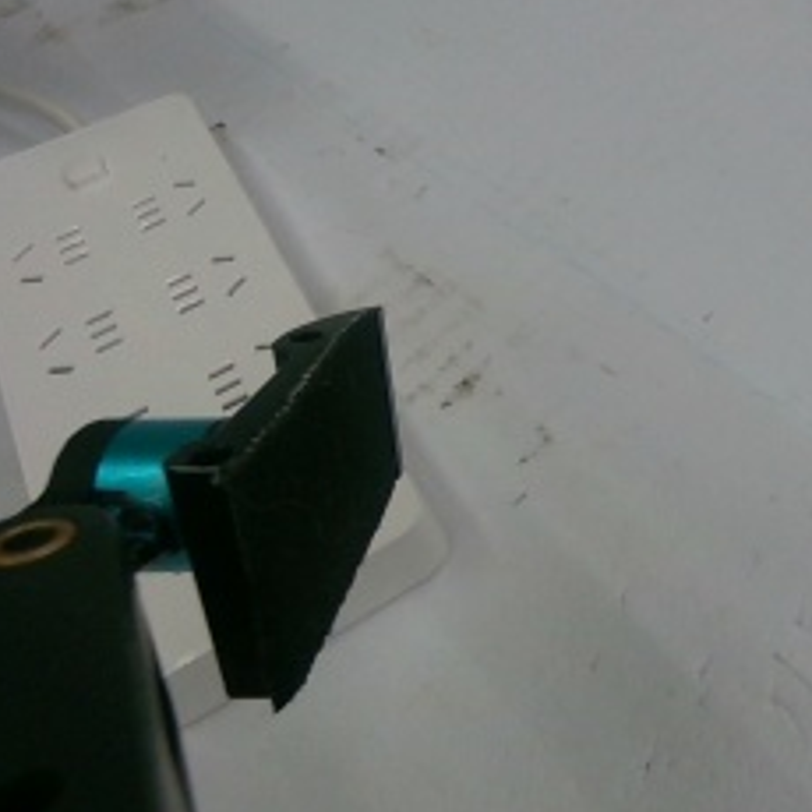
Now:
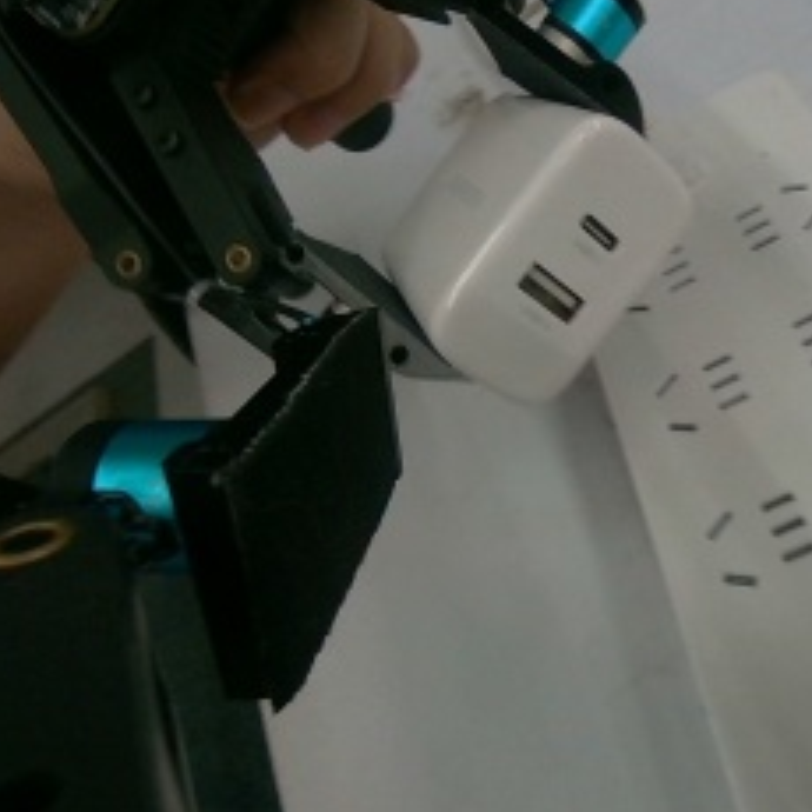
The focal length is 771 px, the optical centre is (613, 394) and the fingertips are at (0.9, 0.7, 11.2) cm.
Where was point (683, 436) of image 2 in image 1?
[59, 379]
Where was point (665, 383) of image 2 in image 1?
[49, 337]
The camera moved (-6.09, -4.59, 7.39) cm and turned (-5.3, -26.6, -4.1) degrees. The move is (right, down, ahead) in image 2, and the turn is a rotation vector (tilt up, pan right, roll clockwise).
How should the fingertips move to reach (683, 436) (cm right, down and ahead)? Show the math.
Match in image 1: (59, 379)
Lens distortion: small
Corrected for the turn = (59, 379) rotated by (5.3, 26.6, 4.1) degrees = (492, 294)
Disparity in x = 492 − 683 = -191 px
Pixels from centre = 492 − 613 = -121 px
Depth = (focal length × move right − pixels from centre × move ahead) / disparity = (771 × (-6.09) − (-121) × 7.39) / (-191) = (-4695.39 − (-894.19)) / (-191) = -3801.2 / (-191) = 19.9 cm
Right of the camera = (x − centre x) × depth / focal length = (683 − 613) × 19.9 / 771 = 1.8 cm
Down from the camera = (y − centre y) × depth / focal length = (436 − 394) × 19.9 / 771 = 1.1 cm
Offset = (right, down, depth) − fingertips = (1.8, 1.1, 19.9) − (0.9, 0.7, 11.2) = (0.9, 0.4, 8.7) cm
Between the fingers? no
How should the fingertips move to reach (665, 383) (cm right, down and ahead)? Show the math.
Match in image 1: (49, 337)
Lens distortion: small
Corrected for the turn = (49, 337) rotated by (5.3, 26.6, 4.1) degrees = (486, 259)
Disparity in x = 486 − 665 = -179 px
Pixels from centre = 486 − 613 = -127 px
Depth = (focal length × move right − pixels from centre × move ahead) / disparity = (771 × (-6.09) − (-127) × 7.39) / (-179) = (-4695.39 − (-938.53)) / (-179) = -3756.86 / (-179) = 21.0 cm
Right of the camera = (x − centre x) × depth / focal length = (665 − 613) × 21.0 / 771 = 1.4 cm
Down from the camera = (y − centre y) × depth / focal length = (383 − 394) × 21.0 / 771 = -0.3 cm
Offset = (right, down, depth) − fingertips = (1.4, -0.3, 21.0) − (0.9, 0.7, 11.2) = (0.5, -1.0, 9.8) cm
Between the fingers? no
